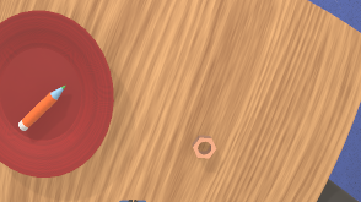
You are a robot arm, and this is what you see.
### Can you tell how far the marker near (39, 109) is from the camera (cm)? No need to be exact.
Its depth is about 31 cm.

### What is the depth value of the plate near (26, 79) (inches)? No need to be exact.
13 in from the camera.

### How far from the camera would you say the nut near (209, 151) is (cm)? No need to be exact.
I'd estimate 34 cm.

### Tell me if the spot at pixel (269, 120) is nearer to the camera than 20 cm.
No.

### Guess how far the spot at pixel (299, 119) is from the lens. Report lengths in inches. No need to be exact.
Its depth is about 14 in.

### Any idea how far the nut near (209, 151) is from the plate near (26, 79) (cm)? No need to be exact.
25 cm or so.

